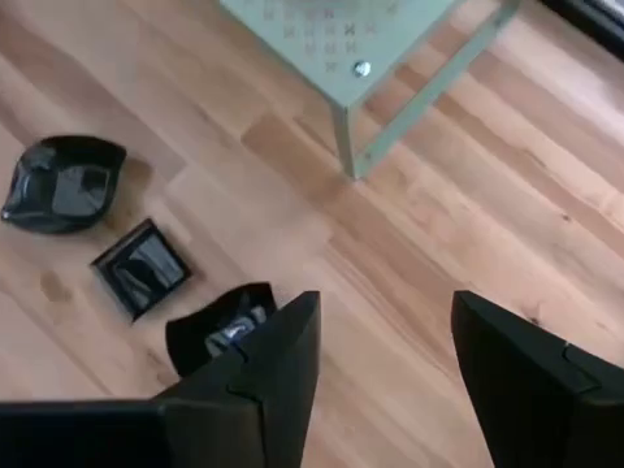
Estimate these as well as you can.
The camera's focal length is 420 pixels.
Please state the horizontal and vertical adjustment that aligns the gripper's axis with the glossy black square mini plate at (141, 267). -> 183mm left; 90mm down
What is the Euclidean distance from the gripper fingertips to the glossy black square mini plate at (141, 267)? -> Around 296mm
